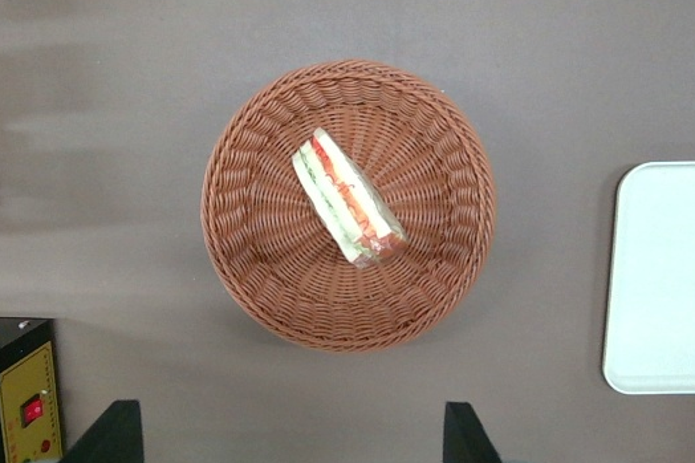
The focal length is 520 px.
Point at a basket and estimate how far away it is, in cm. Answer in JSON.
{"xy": [253, 264], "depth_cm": 56.1}
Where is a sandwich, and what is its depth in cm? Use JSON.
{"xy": [348, 198], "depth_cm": 46.6}
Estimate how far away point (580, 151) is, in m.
0.548
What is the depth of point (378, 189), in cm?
53.8
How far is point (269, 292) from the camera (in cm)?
56.0
